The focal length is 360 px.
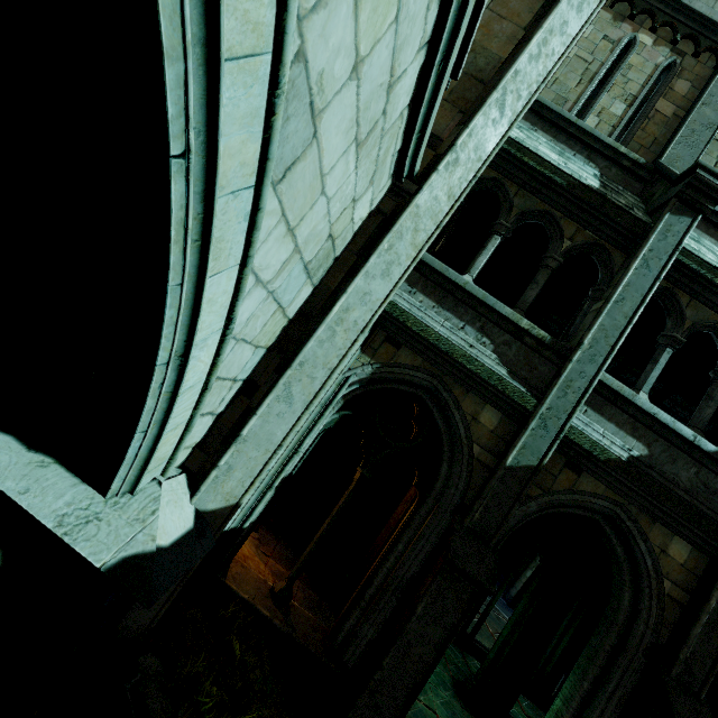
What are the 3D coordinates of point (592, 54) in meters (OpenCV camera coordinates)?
(4.92, -6.41, 7.55)

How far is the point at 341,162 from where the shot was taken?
269 centimetres

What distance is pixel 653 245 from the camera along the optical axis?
5.39 m

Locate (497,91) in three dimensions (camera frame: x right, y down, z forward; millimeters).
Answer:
(1616, -3121, 4188)

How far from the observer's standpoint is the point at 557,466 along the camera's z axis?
17.2 feet

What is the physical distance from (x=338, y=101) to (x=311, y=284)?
1.91 metres

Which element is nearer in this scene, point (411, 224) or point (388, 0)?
point (388, 0)

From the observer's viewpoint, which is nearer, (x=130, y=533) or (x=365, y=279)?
(x=130, y=533)

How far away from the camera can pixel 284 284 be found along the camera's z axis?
10.4 ft

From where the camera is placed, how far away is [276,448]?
13.2 feet

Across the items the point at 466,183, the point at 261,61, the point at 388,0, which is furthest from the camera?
the point at 466,183

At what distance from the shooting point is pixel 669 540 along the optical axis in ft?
16.8

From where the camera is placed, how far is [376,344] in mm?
5457

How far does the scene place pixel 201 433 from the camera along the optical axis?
3.72 m

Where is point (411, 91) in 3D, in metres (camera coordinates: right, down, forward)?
(0.44, -2.24, 3.01)

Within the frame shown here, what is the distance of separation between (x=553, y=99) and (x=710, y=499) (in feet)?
25.6

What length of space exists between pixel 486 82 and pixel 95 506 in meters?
6.11

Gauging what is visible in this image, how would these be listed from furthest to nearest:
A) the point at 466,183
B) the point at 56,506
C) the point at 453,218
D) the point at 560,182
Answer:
the point at 453,218, the point at 560,182, the point at 466,183, the point at 56,506

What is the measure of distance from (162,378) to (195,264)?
974mm

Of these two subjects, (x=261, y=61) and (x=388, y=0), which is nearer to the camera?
(x=261, y=61)

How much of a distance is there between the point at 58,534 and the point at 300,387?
227 centimetres

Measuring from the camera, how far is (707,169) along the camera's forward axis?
5.19 meters

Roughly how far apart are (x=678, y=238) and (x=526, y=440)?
152 inches
